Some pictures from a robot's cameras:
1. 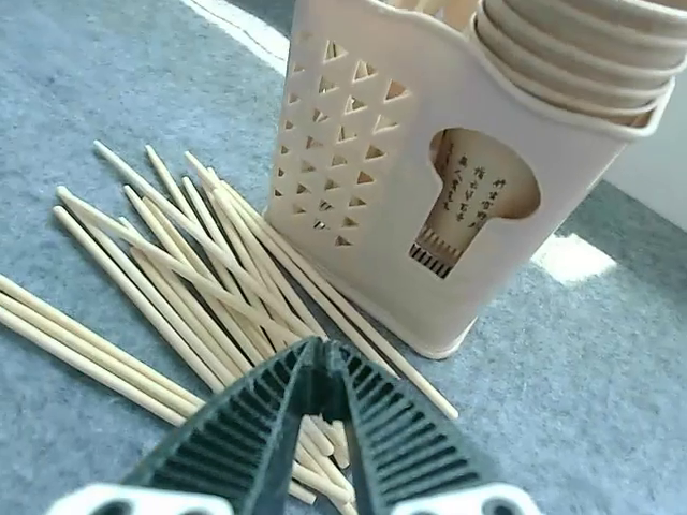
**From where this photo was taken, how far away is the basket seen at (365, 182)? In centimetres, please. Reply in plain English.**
About 23.0 centimeters from the camera.

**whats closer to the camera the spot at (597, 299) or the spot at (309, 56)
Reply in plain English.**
The spot at (309, 56), I think.

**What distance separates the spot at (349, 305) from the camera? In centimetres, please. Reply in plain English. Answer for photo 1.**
27.4 centimeters.

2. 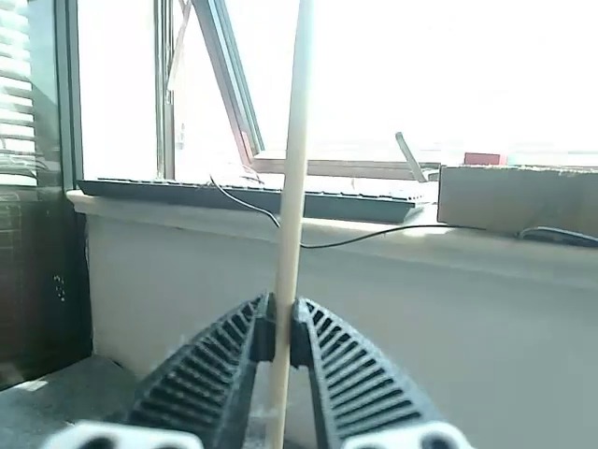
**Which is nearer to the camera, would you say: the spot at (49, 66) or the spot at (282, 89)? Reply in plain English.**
Closer: the spot at (49, 66)

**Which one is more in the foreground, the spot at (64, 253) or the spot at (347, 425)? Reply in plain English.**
The spot at (347, 425), by the look of it.

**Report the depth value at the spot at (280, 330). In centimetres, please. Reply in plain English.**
The spot at (280, 330) sits about 12.6 centimeters away.

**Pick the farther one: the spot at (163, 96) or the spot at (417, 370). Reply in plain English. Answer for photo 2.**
The spot at (163, 96) is the farther one.

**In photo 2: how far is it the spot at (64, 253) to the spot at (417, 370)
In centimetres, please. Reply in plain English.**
It comes to 55.5 centimeters.

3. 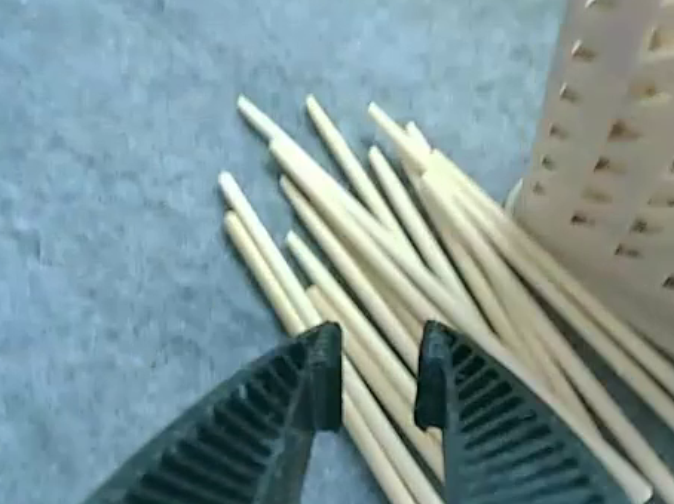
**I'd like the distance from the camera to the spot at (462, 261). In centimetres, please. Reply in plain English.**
Close to 22.1 centimeters.

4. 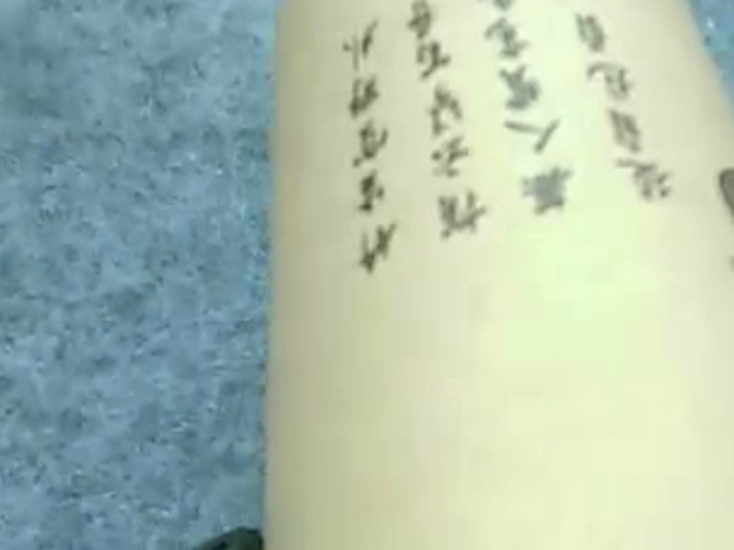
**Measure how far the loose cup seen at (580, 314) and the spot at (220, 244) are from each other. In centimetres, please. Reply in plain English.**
My estimate is 11.2 centimeters.

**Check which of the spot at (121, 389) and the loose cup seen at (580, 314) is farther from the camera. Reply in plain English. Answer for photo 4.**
My answer is the spot at (121, 389).

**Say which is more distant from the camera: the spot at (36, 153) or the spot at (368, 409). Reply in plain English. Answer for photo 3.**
It would be the spot at (36, 153).

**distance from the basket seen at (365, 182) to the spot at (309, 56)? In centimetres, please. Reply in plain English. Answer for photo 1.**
approx 6.0 centimeters

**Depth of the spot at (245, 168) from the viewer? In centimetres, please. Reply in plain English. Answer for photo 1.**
I'd estimate 33.2 centimeters.

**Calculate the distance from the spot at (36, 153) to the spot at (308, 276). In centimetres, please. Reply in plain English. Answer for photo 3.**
Somewhere around 11.8 centimeters.

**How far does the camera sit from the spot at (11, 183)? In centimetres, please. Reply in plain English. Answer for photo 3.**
About 25.6 centimeters from the camera.

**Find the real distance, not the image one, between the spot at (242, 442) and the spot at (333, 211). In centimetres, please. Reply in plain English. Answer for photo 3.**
Just about 14.1 centimeters.

